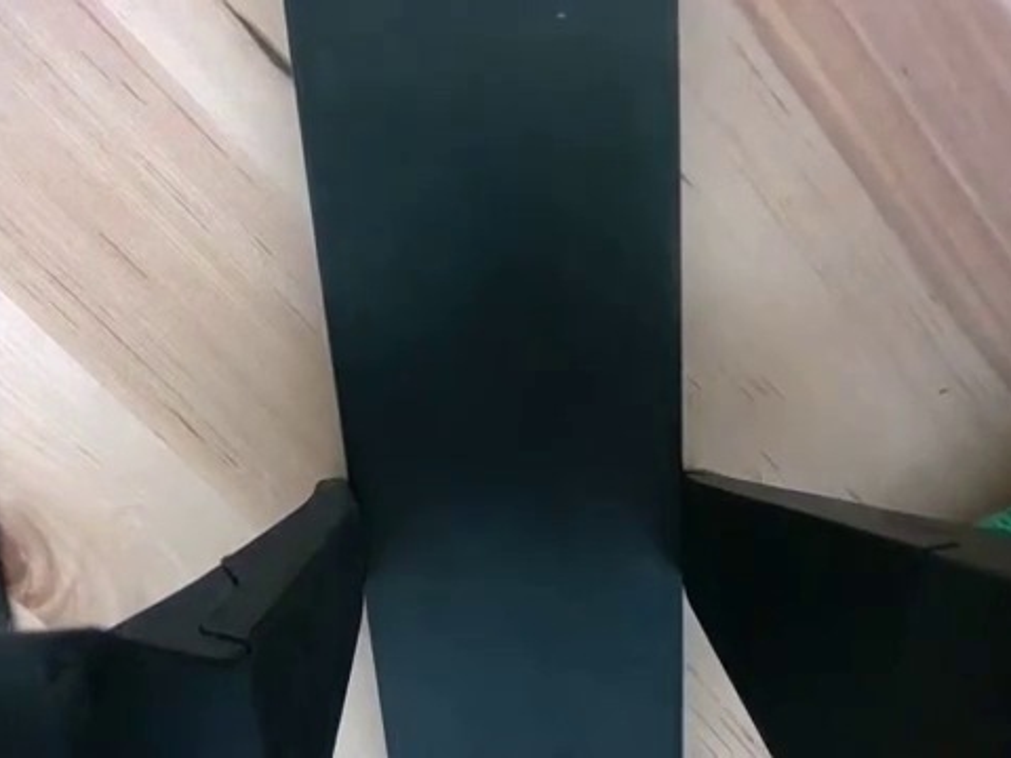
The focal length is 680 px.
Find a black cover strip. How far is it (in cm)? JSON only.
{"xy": [489, 104], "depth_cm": 8.7}
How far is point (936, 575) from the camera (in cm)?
5.9
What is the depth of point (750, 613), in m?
0.086
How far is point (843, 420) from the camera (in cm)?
10.7
